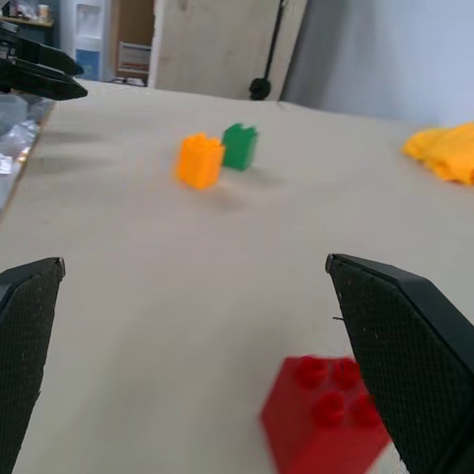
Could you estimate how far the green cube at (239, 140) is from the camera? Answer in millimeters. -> 411mm
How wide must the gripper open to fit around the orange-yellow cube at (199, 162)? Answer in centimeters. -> 4.0cm
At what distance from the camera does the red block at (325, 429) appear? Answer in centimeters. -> 12.2cm
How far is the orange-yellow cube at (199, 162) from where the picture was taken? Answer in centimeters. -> 34.8cm
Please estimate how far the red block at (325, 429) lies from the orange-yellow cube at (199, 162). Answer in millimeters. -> 260mm
